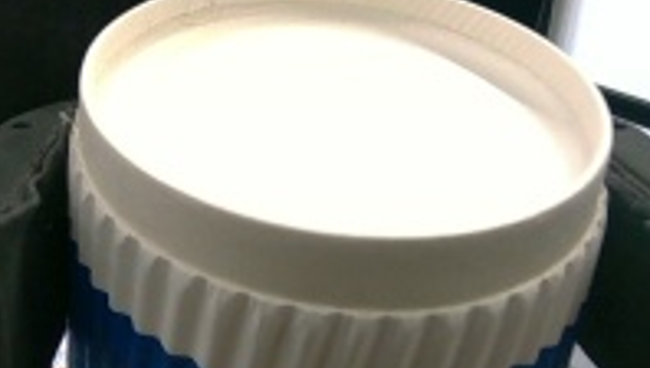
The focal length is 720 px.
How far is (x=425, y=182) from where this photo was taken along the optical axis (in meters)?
0.074

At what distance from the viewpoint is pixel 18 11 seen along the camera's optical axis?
46.81 inches

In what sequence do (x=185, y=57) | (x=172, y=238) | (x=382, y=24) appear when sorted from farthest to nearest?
(x=382, y=24), (x=185, y=57), (x=172, y=238)

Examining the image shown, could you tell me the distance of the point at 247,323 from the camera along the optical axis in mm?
65

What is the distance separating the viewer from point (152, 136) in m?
0.073

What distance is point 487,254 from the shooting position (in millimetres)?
66

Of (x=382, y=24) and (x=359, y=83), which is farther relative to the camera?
(x=382, y=24)

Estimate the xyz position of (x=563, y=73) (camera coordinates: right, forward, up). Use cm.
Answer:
(2.9, 9.0, 1.4)

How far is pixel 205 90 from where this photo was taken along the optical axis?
83 millimetres

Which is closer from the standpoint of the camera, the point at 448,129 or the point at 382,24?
the point at 448,129

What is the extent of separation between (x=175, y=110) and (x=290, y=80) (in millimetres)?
16

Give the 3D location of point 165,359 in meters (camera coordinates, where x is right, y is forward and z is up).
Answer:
(-0.015, 0.069, -0.017)

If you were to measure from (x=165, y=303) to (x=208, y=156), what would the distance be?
0.015 m

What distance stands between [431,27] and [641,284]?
1.77 inches

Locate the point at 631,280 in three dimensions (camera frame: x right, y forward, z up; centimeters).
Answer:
(3.4, 8.6, -1.1)

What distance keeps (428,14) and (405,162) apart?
4.0 centimetres

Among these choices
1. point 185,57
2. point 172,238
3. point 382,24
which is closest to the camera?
point 172,238

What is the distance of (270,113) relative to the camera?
8.1 cm

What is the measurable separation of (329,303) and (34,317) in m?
0.036

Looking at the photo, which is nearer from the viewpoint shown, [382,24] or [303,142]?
[303,142]

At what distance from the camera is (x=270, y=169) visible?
0.072 m

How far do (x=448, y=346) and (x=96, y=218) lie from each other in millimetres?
35

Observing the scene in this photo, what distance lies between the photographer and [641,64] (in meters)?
1.753
